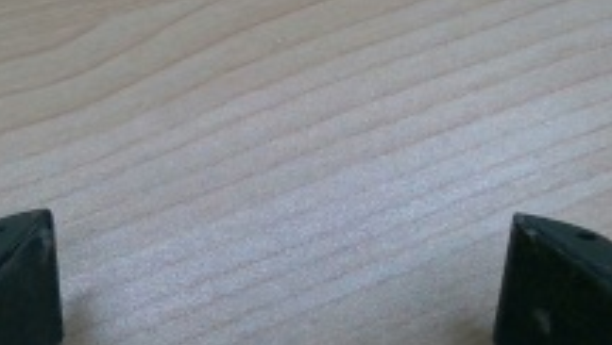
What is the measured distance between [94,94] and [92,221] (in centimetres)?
3.1

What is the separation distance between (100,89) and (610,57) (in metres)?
0.117

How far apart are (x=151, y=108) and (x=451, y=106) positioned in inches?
2.60

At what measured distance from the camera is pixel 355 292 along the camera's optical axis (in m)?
0.118

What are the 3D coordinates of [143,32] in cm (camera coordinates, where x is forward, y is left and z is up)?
(14.1, 3.8, 3.3)

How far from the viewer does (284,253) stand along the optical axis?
4.70 inches

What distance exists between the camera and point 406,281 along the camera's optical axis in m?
0.120

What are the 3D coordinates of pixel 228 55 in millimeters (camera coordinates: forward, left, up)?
(141, 18, 27)

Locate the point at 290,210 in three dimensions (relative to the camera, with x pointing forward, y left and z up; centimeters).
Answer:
(12.4, 0.4, -0.8)

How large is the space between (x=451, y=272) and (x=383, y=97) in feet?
0.138

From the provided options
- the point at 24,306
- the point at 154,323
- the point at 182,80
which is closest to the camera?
the point at 24,306

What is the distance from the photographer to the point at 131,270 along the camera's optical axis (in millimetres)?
113

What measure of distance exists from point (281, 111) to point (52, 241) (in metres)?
0.064

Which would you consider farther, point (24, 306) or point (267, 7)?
point (267, 7)

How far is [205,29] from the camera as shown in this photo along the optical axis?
0.144 meters

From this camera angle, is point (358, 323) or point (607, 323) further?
point (358, 323)

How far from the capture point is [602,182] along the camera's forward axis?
0.138 metres

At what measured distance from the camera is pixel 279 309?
0.372ft

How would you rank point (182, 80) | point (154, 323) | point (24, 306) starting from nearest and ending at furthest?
1. point (24, 306)
2. point (154, 323)
3. point (182, 80)

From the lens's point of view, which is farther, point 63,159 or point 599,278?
point 63,159

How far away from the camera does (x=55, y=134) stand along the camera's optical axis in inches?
4.92

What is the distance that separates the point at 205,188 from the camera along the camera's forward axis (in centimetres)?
12.4

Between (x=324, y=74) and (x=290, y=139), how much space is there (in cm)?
1.9
